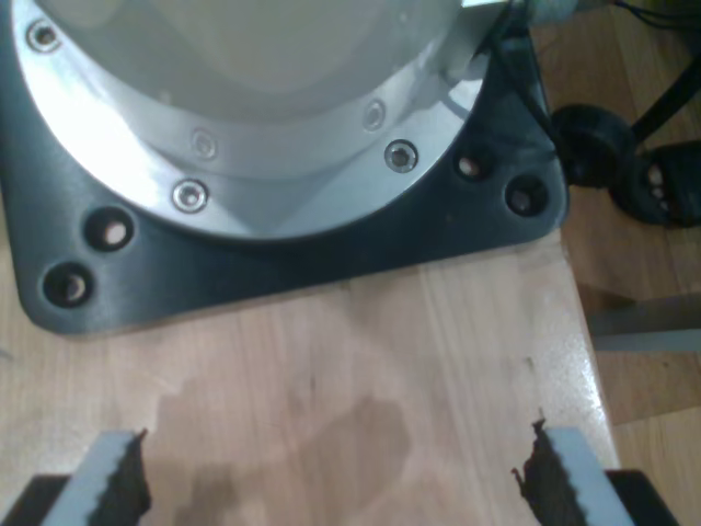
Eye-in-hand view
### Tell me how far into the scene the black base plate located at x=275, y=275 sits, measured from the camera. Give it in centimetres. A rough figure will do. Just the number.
16

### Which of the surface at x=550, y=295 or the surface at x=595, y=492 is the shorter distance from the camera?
surface at x=595, y=492

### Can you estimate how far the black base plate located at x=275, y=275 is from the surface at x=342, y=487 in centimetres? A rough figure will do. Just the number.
6

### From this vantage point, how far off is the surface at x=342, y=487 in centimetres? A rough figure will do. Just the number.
18

